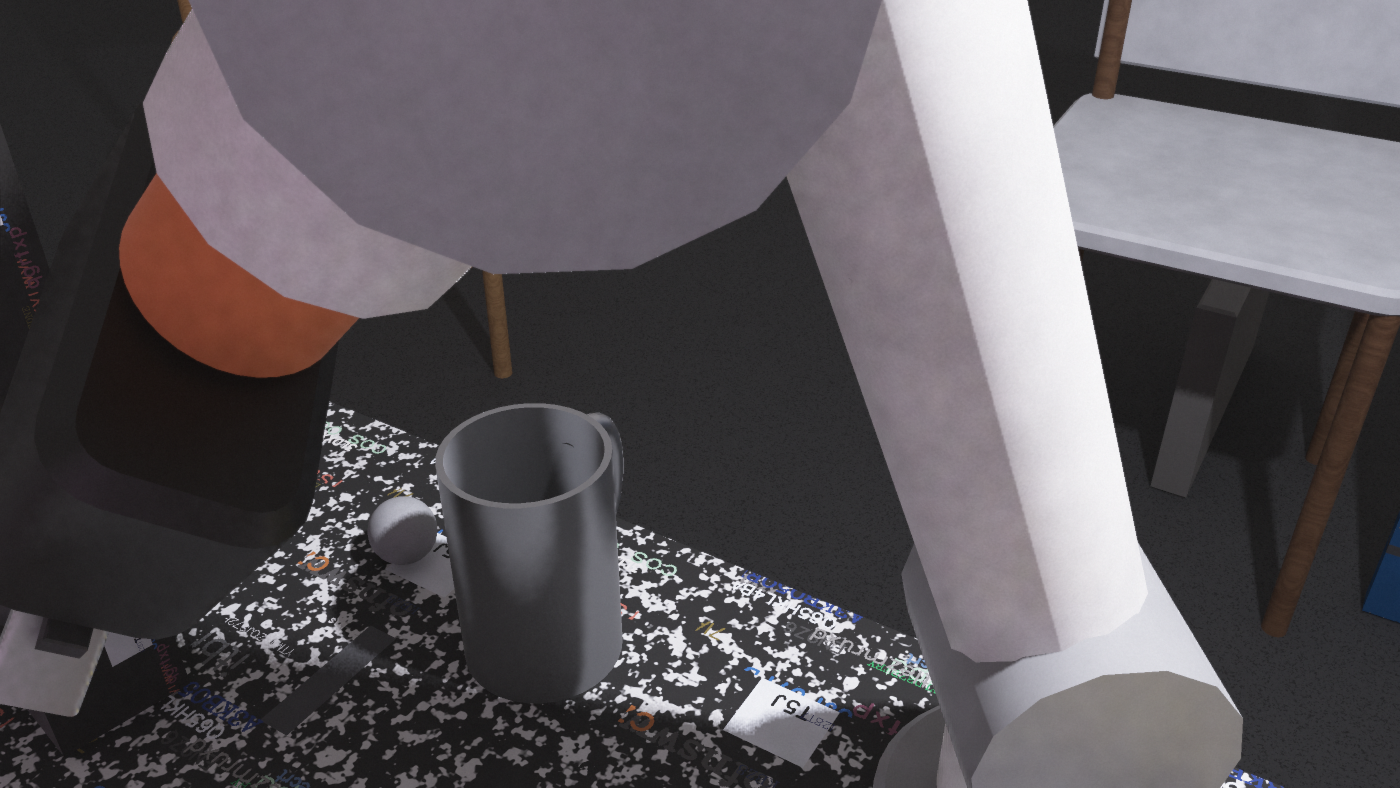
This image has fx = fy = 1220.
<question>How far apart, point to point, are the spot at pixel 916,555 and the ball at 402,530? I need it in cm. Just the number.</question>
<answer>26.1</answer>
<question>Guess how far the mug at 534,552 is from the lens. I need it in cm. Just the number.</question>
<answer>46.5</answer>
<question>Taking depth into account, what's the distance between the spot at pixel 571,451 and the spot at pixel 620,509? I need it in cm. Just the number.</question>
<answer>111.4</answer>
<question>Is the distance from the camera to the spot at pixel 249,231 greater than the distance to the ball at 402,530? True or false?</question>
<answer>false</answer>
<question>In three-dimensional space, how far apart are the spot at pixel 616,546 and the mug at 534,552? I need it in cm. Just the number.</question>
<answer>5.0</answer>
<question>Report the depth value at the spot at pixel 616,546. I need it in cm. Just the number.</question>
<answer>50.5</answer>
